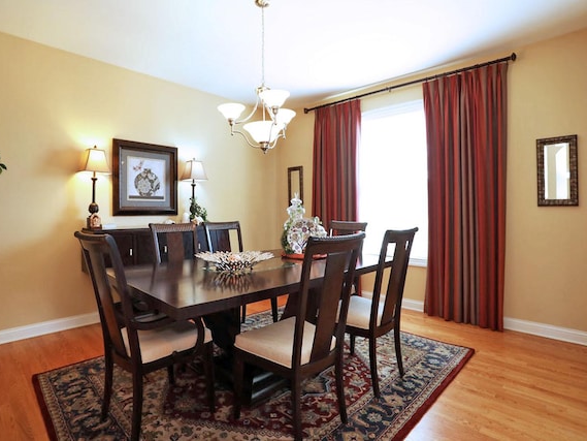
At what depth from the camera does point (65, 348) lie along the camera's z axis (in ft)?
9.30

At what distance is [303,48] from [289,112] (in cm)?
106

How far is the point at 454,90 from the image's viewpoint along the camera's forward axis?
350 cm

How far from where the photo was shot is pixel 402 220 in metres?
4.09

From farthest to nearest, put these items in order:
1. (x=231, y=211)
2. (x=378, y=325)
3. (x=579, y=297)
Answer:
(x=231, y=211) → (x=579, y=297) → (x=378, y=325)

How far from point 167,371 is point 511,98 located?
12.3 feet

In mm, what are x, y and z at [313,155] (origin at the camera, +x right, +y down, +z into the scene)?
(268, -903, 4741)

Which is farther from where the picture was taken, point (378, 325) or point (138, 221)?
point (138, 221)

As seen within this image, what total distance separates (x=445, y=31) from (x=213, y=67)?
7.44 feet

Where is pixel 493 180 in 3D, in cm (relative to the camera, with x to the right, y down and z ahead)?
(190, -38, 327)

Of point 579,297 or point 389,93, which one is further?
point 389,93

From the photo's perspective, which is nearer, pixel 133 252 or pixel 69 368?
pixel 69 368

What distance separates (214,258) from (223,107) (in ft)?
3.59

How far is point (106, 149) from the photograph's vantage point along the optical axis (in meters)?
3.55

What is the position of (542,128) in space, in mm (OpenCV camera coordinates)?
(2225, -823, 3086)

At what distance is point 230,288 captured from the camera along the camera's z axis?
167cm

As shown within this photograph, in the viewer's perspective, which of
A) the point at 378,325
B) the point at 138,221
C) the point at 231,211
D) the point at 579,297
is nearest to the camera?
the point at 378,325

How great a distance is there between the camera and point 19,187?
3.03 meters

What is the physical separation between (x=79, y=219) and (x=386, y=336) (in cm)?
315

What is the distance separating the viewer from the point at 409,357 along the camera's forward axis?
103 inches

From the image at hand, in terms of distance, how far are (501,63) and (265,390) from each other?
11.5 ft

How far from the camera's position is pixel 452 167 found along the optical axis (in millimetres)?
3524

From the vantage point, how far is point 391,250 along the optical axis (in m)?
3.68
